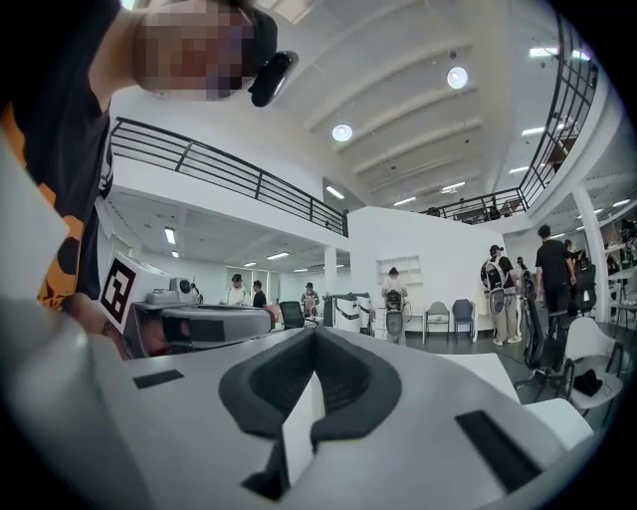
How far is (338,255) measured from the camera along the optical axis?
470.1cm

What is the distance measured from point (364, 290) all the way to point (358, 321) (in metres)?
0.882

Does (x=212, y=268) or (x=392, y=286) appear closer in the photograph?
(x=392, y=286)

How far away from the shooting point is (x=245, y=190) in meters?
2.657

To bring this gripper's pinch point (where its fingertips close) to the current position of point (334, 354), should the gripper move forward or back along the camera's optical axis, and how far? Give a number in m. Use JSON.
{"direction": "back", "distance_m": 0.027}

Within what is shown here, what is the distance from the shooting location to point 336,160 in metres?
4.953

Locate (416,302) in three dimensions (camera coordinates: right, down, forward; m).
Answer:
(2.300, 1.146, 2.946)

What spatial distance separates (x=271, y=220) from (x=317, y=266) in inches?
126.45

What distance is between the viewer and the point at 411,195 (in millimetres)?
5343

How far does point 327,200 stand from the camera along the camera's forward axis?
5086 mm

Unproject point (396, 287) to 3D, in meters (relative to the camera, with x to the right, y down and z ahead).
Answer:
(1.589, 0.692, 2.694)

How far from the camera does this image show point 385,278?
136.75 inches

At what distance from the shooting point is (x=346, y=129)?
314.3cm

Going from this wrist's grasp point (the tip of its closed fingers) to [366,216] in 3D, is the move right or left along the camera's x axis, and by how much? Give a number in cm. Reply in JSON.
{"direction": "right", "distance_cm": 148.3}

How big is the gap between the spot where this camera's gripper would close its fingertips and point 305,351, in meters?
0.022

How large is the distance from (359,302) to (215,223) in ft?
11.676

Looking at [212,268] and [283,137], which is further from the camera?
[212,268]

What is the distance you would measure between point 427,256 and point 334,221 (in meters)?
2.754

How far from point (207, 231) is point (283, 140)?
3.068 m

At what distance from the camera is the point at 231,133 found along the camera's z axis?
97.20 inches

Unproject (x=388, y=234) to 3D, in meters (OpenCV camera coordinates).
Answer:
(1.892, -0.463, 3.646)

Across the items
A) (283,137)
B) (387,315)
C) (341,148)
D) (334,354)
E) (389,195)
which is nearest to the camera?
(334,354)

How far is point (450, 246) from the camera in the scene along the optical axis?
2716 millimetres

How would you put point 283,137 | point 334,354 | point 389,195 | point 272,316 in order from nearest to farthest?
1. point 334,354
2. point 272,316
3. point 283,137
4. point 389,195

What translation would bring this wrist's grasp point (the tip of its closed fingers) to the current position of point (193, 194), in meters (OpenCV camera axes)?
(-1.899, -0.950, 1.744)

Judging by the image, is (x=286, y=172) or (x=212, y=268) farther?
(x=212, y=268)

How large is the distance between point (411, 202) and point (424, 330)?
5023 mm
